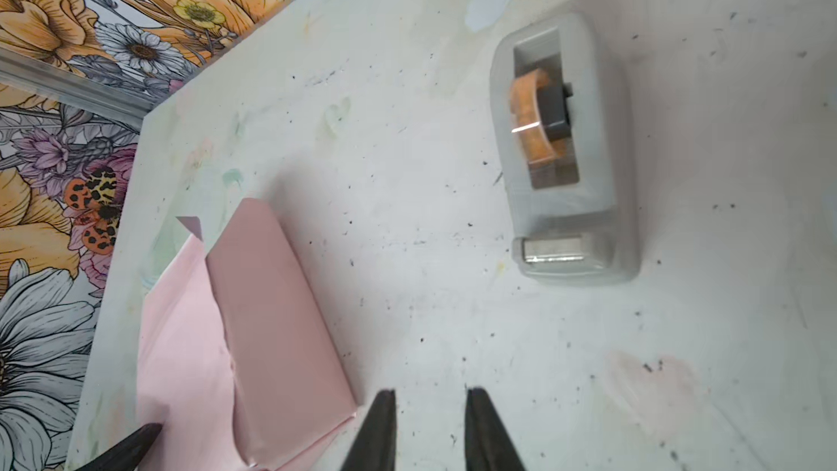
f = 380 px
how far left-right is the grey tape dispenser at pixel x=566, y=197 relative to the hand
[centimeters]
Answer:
6.4 centimeters right to line up with the grey tape dispenser at pixel x=566, y=197.
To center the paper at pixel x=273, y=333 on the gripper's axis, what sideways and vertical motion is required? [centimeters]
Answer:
The alignment correction needed for the paper at pixel x=273, y=333 in the end effector's frame is 10.3 centimeters left and 10.7 centimeters down.
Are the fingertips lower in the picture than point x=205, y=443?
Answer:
No.
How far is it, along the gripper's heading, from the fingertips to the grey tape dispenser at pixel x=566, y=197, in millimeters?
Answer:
Approximately 91 millimeters.
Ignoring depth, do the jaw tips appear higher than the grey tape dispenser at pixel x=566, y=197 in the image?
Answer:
No.
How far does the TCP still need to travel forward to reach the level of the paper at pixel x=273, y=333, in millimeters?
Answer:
Roughly 129 millimeters ahead of the tips.
